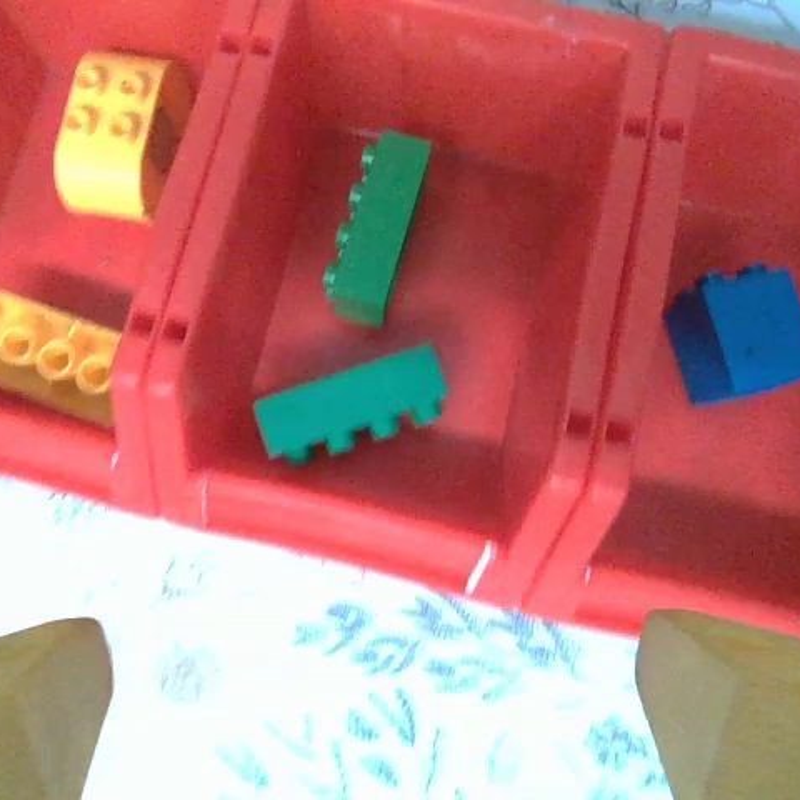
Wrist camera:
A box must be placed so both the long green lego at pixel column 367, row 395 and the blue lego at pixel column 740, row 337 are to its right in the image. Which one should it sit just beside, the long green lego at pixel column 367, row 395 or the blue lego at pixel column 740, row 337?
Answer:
the long green lego
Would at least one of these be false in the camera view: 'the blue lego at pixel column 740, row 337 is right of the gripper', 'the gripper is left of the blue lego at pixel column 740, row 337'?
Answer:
no
